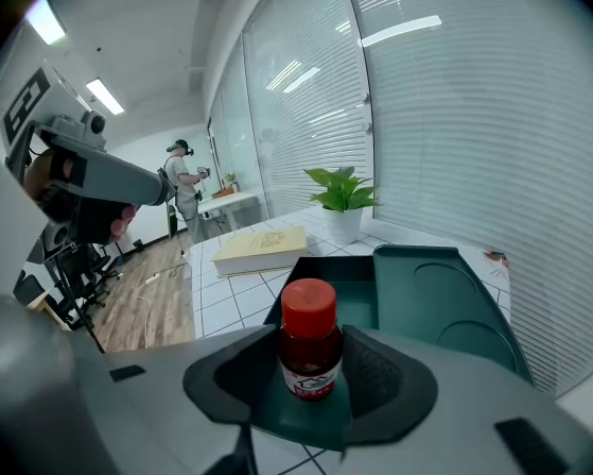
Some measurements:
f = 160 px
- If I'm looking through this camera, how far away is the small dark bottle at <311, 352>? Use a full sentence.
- The z-distance from the camera to the small dark bottle at <311, 352> is 9.0 cm.
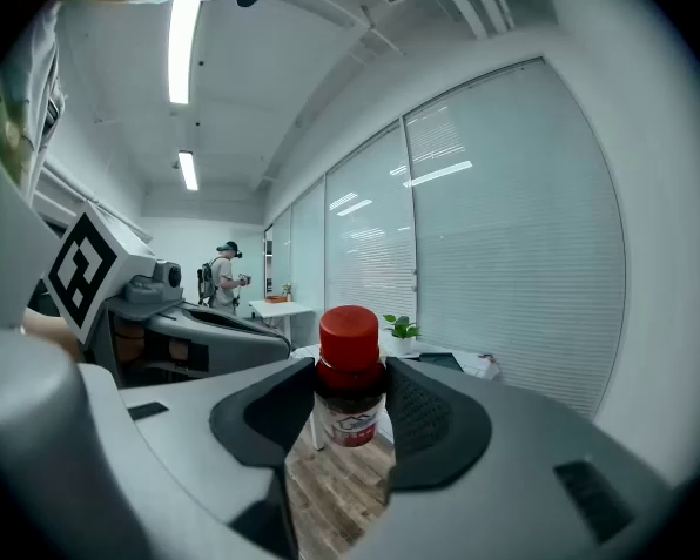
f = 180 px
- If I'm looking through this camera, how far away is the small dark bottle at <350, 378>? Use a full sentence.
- The z-distance from the camera to the small dark bottle at <350, 378> is 9.8 cm.
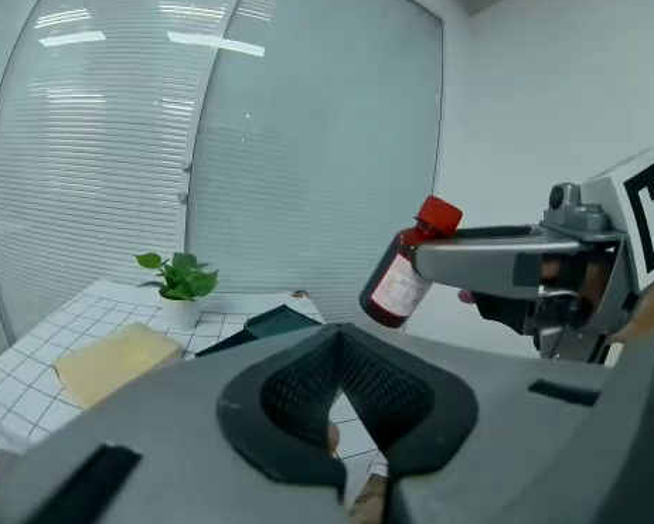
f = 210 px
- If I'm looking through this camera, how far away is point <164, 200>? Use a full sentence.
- The z-distance from the camera to point <164, 200> is 61.6 cm.
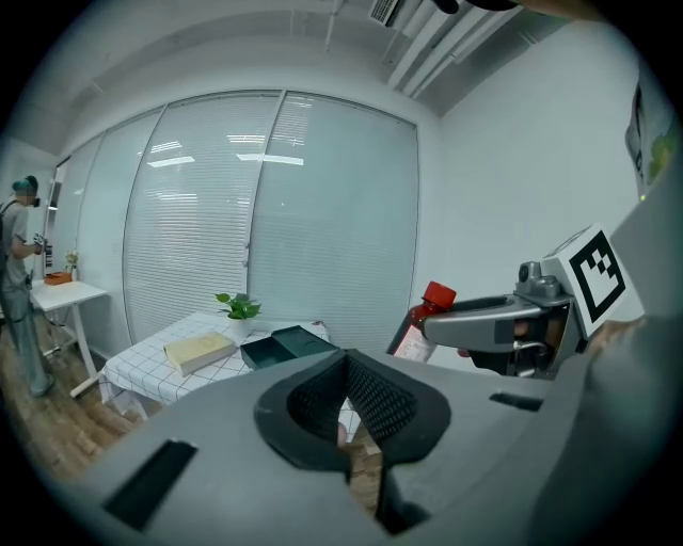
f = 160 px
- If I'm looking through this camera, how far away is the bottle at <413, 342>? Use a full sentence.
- The z-distance from the camera to the bottle at <413, 342> is 14.7 cm.
